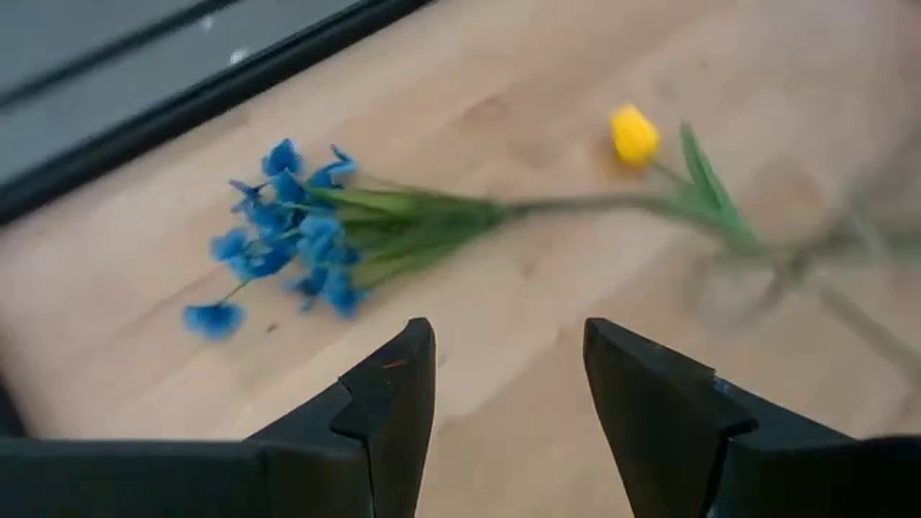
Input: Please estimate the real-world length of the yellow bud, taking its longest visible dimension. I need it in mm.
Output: Around 45 millimetres.
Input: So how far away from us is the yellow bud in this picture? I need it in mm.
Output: Around 359 millimetres.
